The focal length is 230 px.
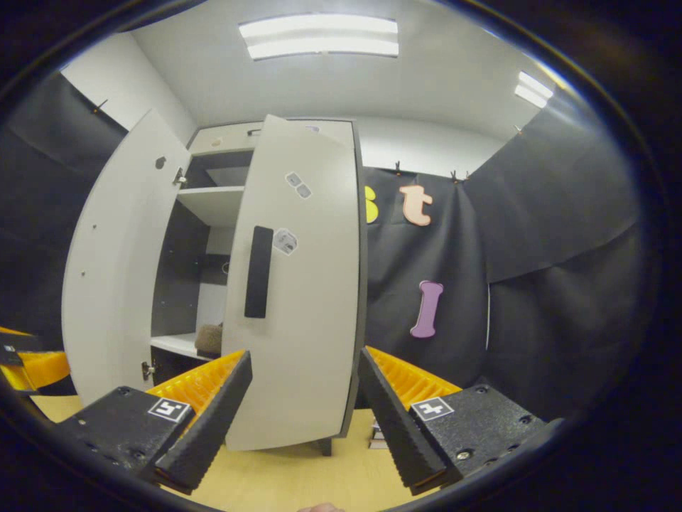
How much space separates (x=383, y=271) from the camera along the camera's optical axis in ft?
3.329

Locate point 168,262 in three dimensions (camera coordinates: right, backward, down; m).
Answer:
(-0.466, -0.489, 0.018)

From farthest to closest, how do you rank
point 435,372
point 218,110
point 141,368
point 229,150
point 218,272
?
point 218,110, point 435,372, point 218,272, point 229,150, point 141,368

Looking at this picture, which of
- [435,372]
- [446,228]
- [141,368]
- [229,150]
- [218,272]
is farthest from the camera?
[446,228]

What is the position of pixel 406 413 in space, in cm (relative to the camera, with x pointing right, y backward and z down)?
(3.1, -7.0, 7.2)

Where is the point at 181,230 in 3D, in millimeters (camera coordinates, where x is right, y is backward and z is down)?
(-467, -551, -90)

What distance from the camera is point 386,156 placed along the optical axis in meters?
1.258

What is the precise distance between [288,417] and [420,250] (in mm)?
947

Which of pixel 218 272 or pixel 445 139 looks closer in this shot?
pixel 218 272

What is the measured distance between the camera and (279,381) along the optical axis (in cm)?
35.1

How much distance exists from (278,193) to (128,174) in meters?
0.347

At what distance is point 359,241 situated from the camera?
48.0 cm

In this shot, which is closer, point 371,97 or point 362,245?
point 362,245

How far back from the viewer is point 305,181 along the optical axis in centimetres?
46.4

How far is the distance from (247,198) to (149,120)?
36.9 cm

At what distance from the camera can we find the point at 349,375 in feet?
1.325

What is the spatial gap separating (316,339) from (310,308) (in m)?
0.069

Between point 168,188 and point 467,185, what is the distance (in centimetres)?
142.7

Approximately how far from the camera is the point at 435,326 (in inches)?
37.39

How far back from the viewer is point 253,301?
13.67 inches

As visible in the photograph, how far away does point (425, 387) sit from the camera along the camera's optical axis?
0.090 meters

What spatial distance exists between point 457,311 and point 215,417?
3.664 feet

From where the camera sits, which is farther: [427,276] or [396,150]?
[396,150]
